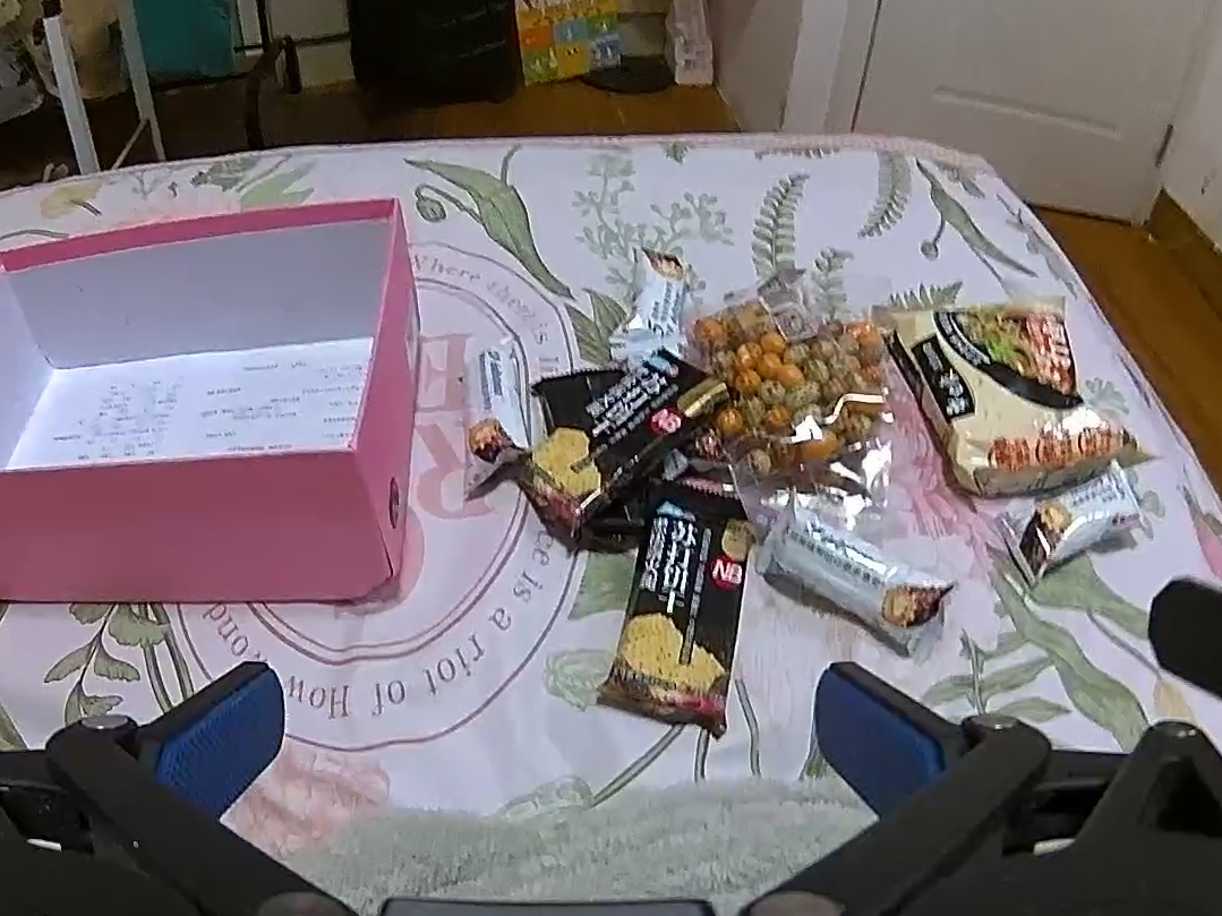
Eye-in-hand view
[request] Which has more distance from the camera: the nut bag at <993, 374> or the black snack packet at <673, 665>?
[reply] the nut bag
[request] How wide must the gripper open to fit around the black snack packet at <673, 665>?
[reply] 2.1 in
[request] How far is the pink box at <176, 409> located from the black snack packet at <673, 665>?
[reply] 13.8 in
